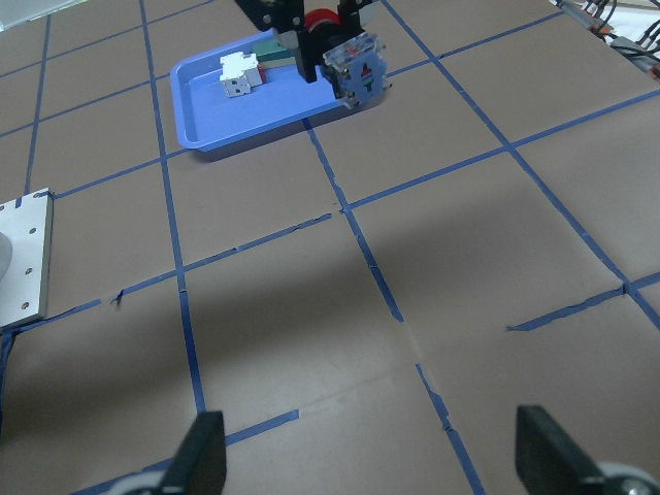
Give the depth of the spot at (109, 211) relative to the camera. (Unit: centimetres) Just the number.
Answer: 73.6
Compare the depth of the spot at (515, 349) and the spot at (380, 256). Which is farther?
Answer: spot at (380, 256)
Could you figure out which of the spot at (509, 329) and the spot at (52, 185) is farther away?
Answer: spot at (52, 185)
Not the pixel distance, the real one: how far is the spot at (509, 329) from the spot at (52, 185)? (Unit: centimetres) Just the number.
Answer: 74.6
How distant is the spot at (109, 211) from the spot at (515, 349)? (Unit: centimetres) Just the number.
Answer: 60.3
In the actual world, the spot at (47, 299) is how far from the spot at (380, 256)? (Unit: centimetres) Just the number.
Answer: 45.8
Tell me the distance from the camera to the spot at (47, 299). (Unit: centimetres) Just the number.
Answer: 65.8
